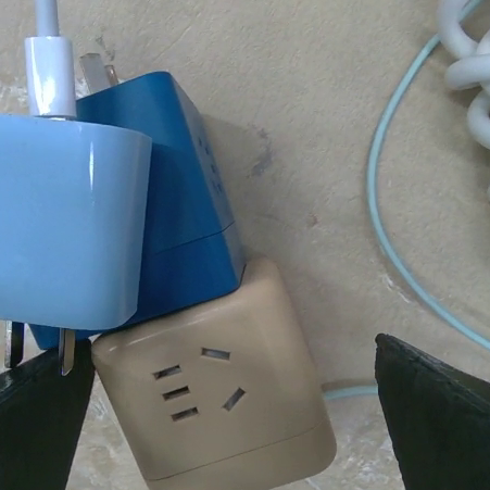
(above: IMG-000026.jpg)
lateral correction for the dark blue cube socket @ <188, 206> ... left
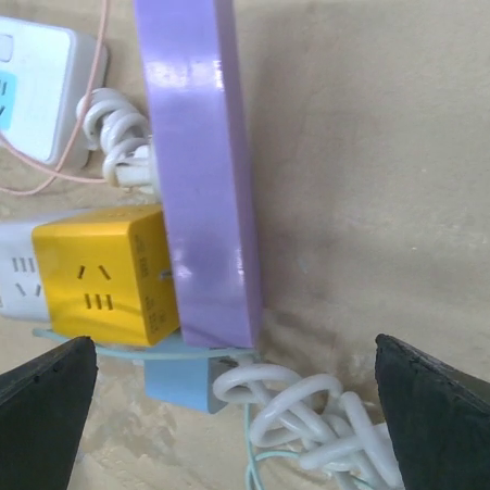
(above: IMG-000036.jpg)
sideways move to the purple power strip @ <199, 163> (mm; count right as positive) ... -13
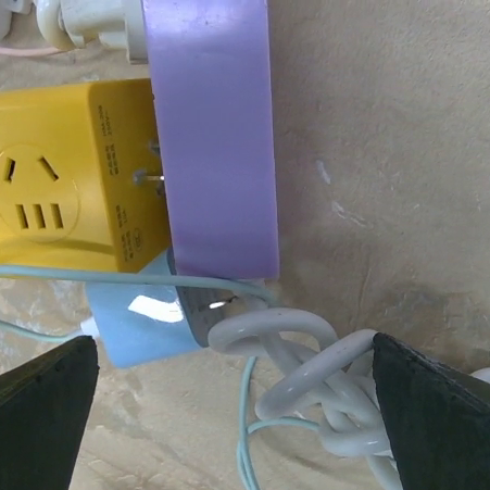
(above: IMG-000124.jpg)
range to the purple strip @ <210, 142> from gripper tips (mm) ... 64
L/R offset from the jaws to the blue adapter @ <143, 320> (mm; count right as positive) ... -35
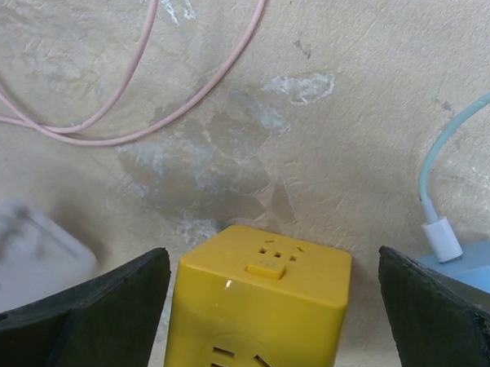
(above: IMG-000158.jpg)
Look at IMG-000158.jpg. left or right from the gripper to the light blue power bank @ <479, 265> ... right
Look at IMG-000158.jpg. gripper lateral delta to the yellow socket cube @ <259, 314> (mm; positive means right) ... -4
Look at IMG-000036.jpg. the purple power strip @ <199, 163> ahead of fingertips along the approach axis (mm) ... 74
